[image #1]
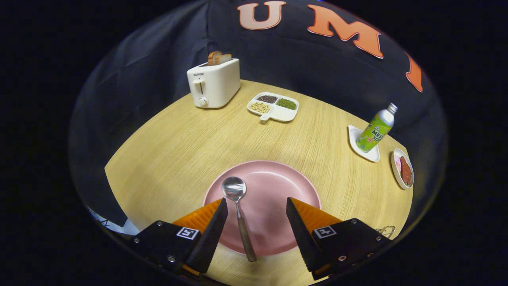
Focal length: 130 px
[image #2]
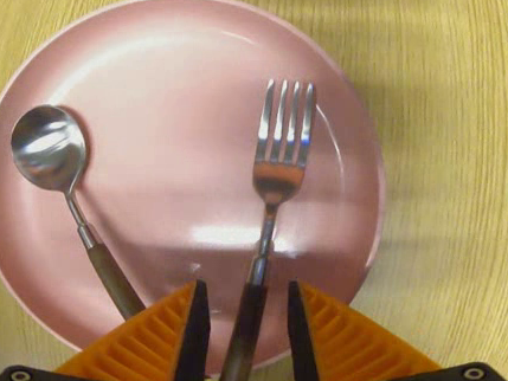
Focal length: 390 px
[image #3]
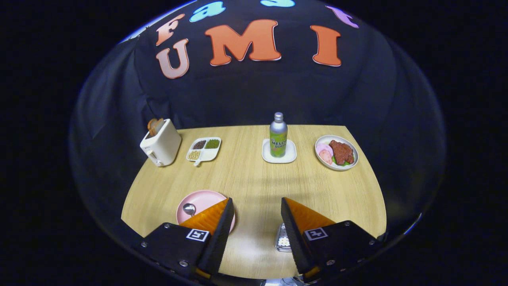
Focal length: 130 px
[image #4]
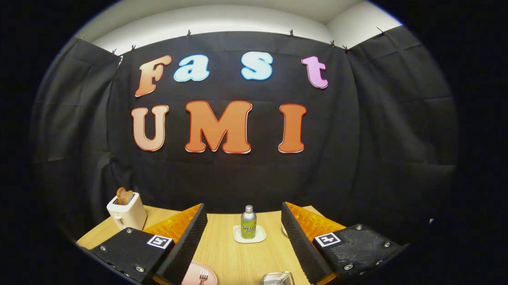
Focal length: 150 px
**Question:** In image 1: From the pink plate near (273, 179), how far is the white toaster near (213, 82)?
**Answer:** 327 millimeters

